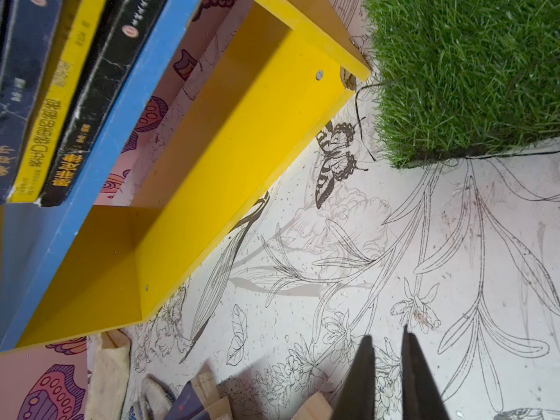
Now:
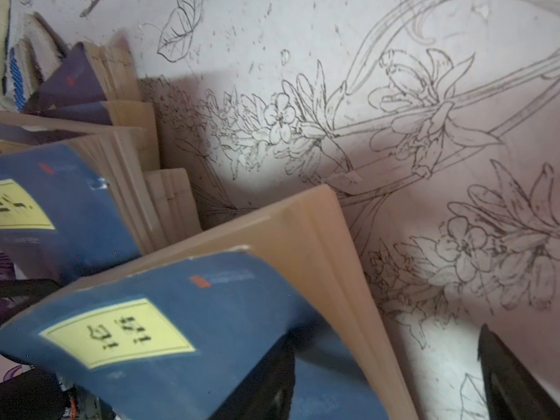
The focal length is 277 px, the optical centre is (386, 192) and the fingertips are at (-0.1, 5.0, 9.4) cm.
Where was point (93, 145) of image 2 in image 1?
out of view
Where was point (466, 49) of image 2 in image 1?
[345, 308]
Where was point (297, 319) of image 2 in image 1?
out of view
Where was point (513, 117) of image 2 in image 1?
[368, 325]
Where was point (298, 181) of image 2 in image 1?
[308, 398]
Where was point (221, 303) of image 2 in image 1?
out of view
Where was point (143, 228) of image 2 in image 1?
out of view
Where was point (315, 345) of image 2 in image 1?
out of view
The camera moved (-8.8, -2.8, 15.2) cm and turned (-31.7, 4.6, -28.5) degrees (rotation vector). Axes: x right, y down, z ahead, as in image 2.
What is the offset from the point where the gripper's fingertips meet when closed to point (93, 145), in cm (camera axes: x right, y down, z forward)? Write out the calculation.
Match in image 1: out of view, so can't triangulate
Depth by eye ≈ 11.4 cm
Right of the camera = (x − centre x) × depth ÷ focal length = (93 − 386) × 11.4 ÷ 277 = -12.1 cm
Down from the camera = (y − centre y) × depth ÷ focal length = (145 − 192) × 11.4 ÷ 277 = -1.9 cm
From the fingertips = (right, down, depth) − fingertips = (-12.1, -1.9, 11.4) − (-0.1, 5.0, 9.4) = (-12.0, -6.9, 2.0) cm
Between the fingers? no
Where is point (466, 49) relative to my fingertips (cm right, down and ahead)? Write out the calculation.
Match in image 1: (345, 308)
Lens distortion: small
Without the rotation = (345, 308) rotated by (31.7, -4.6, 28.5) degrees = (313, 117)
Parallax in x = 313 − 466 = -153 px
Pixels from centre = 313 − 386 = -73 px
Depth = (focal length × move right − pixels from centre × move ahead) ÷ parallax = (277 × (-8.8) − (-73) × 15.2) ÷ (-153) = (-2437.6 − (-1109.6)) ÷ (-153) = -1328 ÷ (-153) = 8.7 cm
Right of the camera ≈ 2.5 cm
Down from the camera ≈ -4.2 cm
From the fingertips = (right, down, depth) − fingertips = (2.5, -4.2, 8.7) − (-0.1, 5.0, 9.4) = (2.6, -9.2, -0.7) cm
Between the fingers? no
